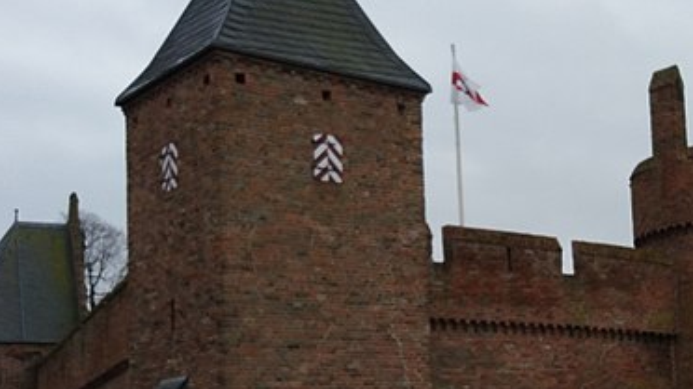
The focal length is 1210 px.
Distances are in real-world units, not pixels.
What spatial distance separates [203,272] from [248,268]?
51cm

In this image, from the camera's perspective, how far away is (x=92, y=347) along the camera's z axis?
2296 centimetres

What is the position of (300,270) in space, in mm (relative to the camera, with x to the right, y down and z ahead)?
(-494, 836, 13321)

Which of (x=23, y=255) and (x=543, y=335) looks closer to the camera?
(x=543, y=335)

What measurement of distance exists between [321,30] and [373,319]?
11.4 ft

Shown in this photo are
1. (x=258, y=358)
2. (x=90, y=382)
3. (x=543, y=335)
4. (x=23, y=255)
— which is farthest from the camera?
(x=23, y=255)

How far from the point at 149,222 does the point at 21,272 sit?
56.9 ft

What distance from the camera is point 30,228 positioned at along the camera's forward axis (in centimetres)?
3204

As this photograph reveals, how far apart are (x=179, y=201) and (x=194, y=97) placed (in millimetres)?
1170

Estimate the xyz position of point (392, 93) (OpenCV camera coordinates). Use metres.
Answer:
(0.54, -1.18, 14.39)

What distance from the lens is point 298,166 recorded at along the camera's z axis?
1363cm

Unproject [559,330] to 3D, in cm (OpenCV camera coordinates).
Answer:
(323, 206, 1806)

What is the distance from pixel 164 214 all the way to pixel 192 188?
2.35 feet

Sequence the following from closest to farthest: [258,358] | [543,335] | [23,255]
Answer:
[258,358] → [543,335] → [23,255]

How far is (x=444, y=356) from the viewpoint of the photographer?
1690 centimetres

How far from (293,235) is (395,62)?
8.91ft

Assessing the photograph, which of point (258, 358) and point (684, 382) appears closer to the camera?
point (258, 358)

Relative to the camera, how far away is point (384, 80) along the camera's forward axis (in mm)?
14283

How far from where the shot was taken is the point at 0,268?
100ft

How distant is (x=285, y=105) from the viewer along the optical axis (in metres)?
13.7

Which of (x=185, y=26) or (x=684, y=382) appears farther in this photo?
(x=684, y=382)

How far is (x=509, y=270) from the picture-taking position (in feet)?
58.2

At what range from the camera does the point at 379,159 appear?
1411cm
